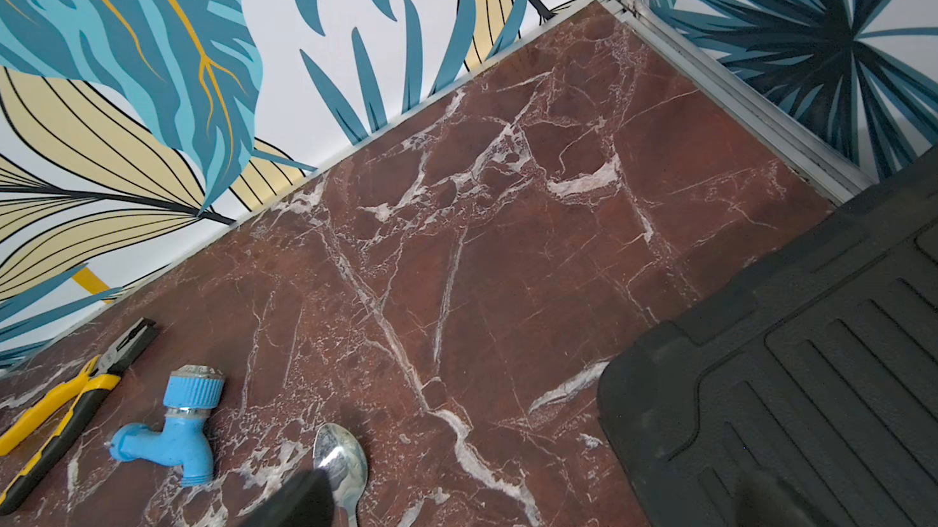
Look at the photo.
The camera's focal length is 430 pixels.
finger-to-black ribbed case at pixel (921, 365) gap ... 188 millimeters
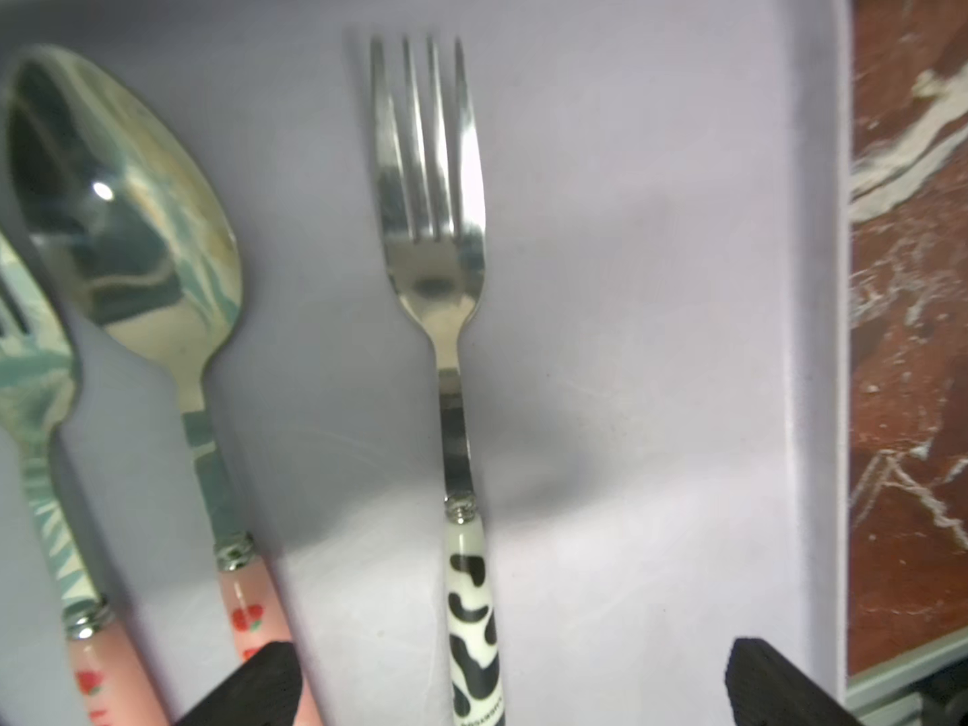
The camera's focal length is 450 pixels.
finger-to-cow-patterned fork at pixel (453, 406) gap ... 56 millimeters
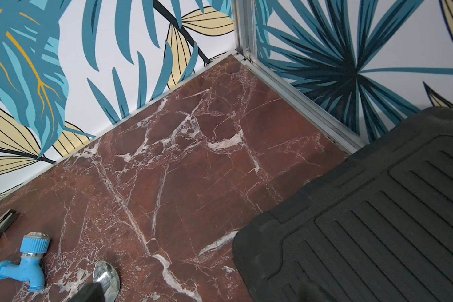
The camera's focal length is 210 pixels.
finger-to-black ribbed plastic case at pixel (387, 231) gap ... 186 millimeters
